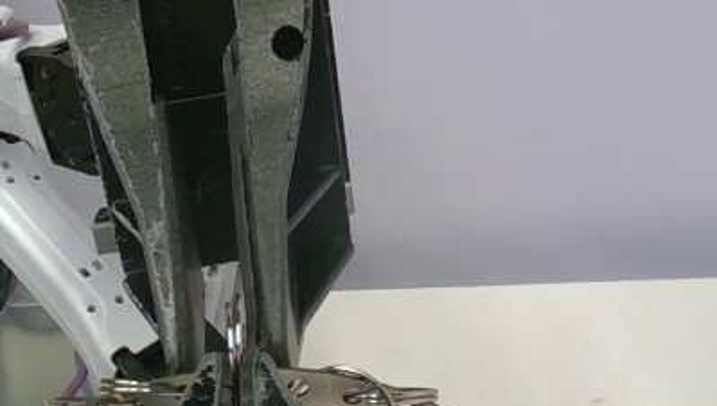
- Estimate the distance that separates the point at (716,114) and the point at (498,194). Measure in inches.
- It's about 7.6 inches.
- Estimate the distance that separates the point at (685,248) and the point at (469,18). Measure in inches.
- It's about 12.3 inches.
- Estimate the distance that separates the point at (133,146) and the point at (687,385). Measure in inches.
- It's about 22.0 inches.
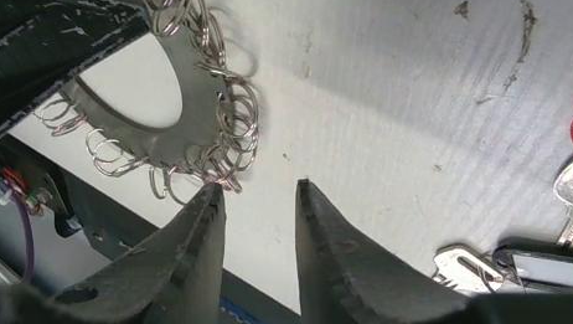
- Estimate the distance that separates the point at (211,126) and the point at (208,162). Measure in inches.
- It's about 1.1 inches.
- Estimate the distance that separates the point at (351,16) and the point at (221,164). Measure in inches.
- It's about 4.7 inches.
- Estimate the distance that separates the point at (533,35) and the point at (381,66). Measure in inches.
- It's about 1.8 inches.
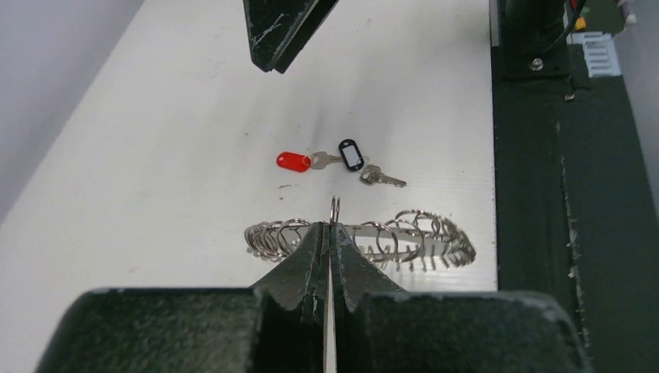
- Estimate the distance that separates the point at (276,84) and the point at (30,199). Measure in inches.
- It's about 15.6 inches.
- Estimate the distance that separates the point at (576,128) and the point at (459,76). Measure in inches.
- It's about 5.3 inches.
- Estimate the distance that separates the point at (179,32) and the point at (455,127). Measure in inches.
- It's about 19.9 inches.
